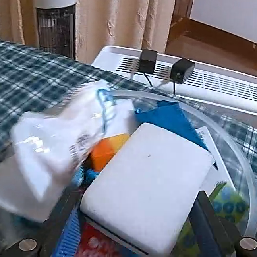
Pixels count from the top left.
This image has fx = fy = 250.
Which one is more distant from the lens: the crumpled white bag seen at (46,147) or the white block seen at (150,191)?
The crumpled white bag.

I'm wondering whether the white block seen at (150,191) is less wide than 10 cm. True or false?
True.

